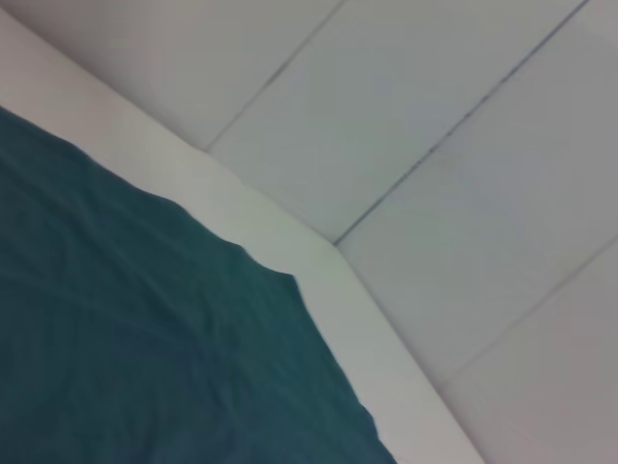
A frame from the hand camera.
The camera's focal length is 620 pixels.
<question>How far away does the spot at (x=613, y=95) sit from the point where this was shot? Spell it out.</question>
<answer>One hundred nine centimetres.</answer>
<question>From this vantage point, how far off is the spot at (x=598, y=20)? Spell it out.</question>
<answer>One hundred seventeen centimetres.</answer>
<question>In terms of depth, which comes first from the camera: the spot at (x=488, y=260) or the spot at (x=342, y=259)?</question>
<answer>The spot at (x=488, y=260).</answer>
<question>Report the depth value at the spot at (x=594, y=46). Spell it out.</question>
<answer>One hundred fifteen centimetres.</answer>
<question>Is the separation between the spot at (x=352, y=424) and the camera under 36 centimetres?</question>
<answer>No.</answer>
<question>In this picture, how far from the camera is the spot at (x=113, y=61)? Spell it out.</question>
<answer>Eighty-nine centimetres.</answer>
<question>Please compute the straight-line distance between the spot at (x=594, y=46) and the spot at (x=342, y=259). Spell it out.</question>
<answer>Sixty-one centimetres.</answer>
